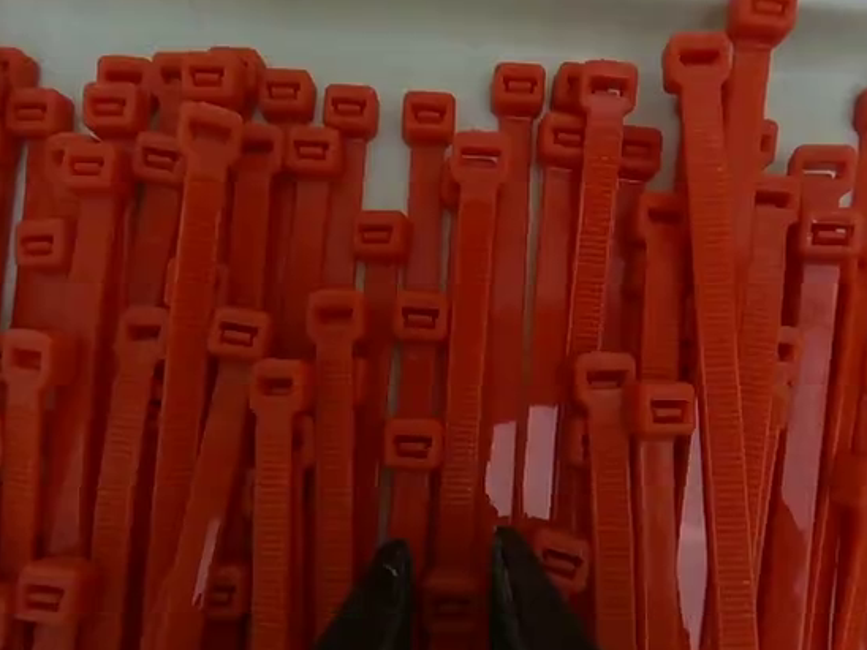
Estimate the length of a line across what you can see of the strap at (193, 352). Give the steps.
True span ≈ 6.6 cm
Endpoints: (179, 534), (212, 106)
Span in the image = √((212 - 179)² + (534 - 106)²) = 429 px
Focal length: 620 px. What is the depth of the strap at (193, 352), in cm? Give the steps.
Distance from the camera = focal length × true span / span in the image = 620 × 6.6 / 429 = 9.5 cm
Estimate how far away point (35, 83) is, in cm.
11.0
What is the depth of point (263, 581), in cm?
9.2
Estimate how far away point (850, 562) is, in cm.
9.4
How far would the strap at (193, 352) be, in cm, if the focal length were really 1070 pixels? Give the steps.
Distance from the camera = focal length × true span / span in the image = 1070 × 6.6 / 429 = 16.5 cm
